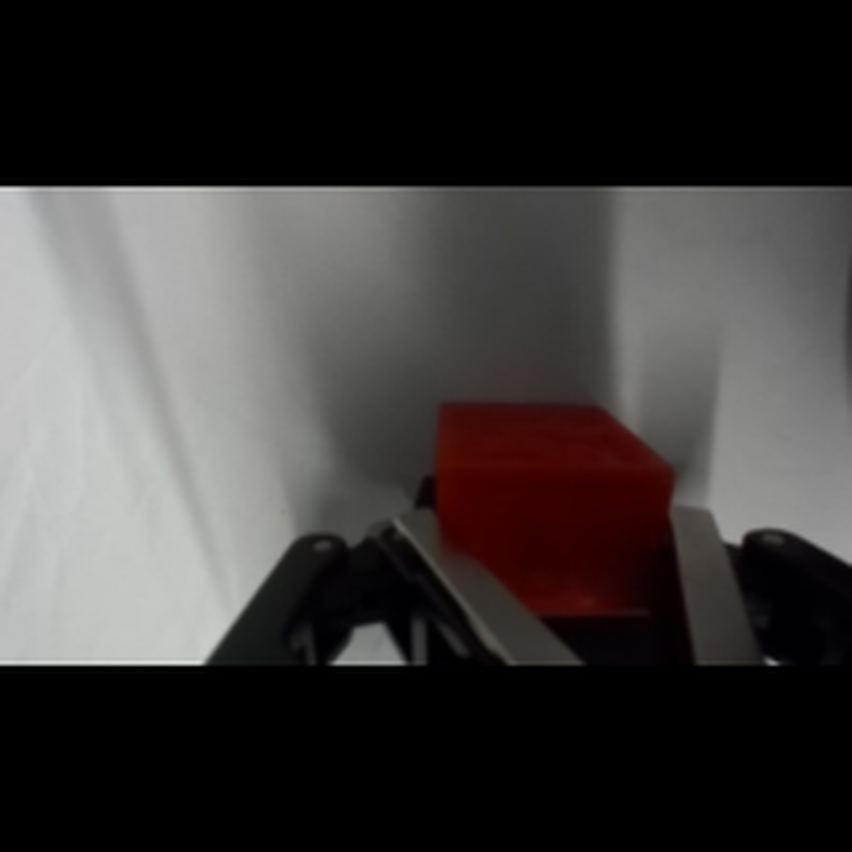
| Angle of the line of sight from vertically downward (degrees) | 17 |
